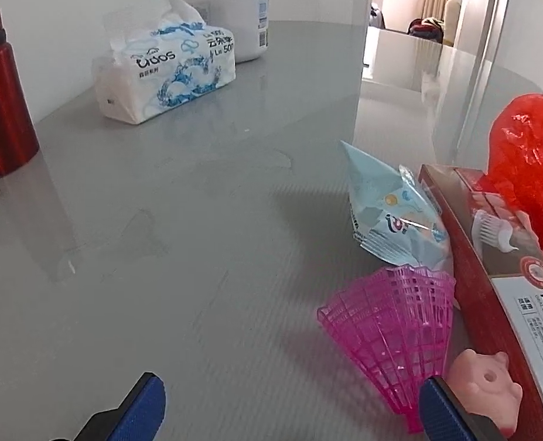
Based on this photo, what's the distance between the surface at (294,216) and the surface at (241,55)?
38.7 cm

Tell which is farther away: the surface at (241,55) or the surface at (318,17).
the surface at (318,17)

What distance separates the surface at (396,112) from the camera?
40.4 cm

From this vantage point, how far off is the surface at (261,289)?
19.8 cm

Compare the depth of the surface at (126,366) and the surface at (276,1); which is closer to the camera?
the surface at (126,366)

